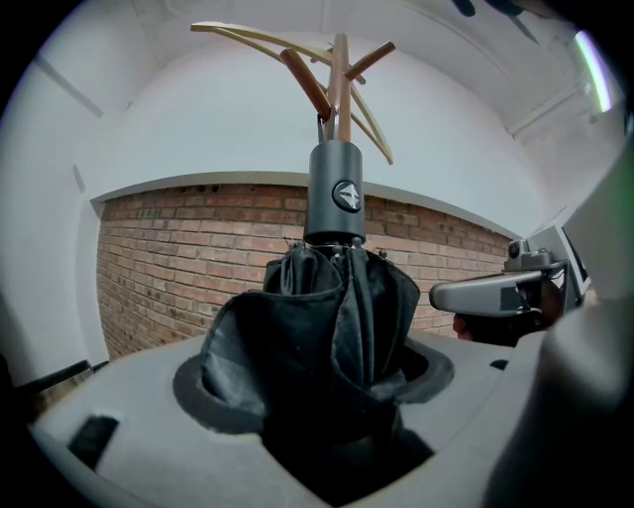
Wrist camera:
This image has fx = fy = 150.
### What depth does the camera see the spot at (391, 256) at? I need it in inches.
23.2 in

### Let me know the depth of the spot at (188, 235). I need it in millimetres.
541 mm

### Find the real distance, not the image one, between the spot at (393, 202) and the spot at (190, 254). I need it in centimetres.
92.2 cm

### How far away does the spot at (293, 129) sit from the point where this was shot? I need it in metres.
0.445 m

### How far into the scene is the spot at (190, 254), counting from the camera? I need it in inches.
21.2 in

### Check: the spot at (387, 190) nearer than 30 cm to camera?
nope

